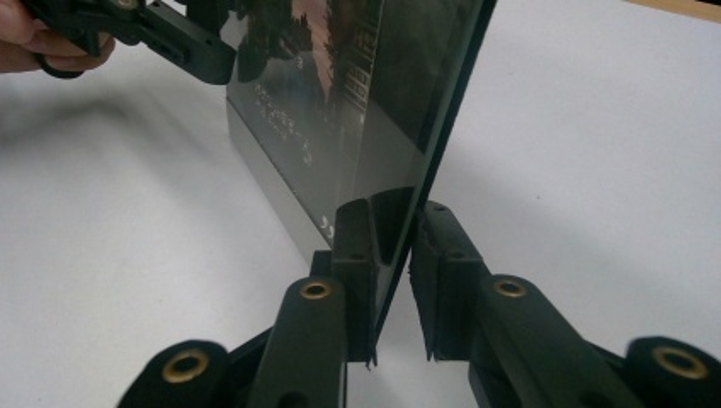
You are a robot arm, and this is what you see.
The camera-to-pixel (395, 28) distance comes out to 73 mm.
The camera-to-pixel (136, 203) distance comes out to 199 mm.
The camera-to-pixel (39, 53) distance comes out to 208 mm.
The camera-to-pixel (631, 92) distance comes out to 234 mm.
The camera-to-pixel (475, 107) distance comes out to 236 mm.
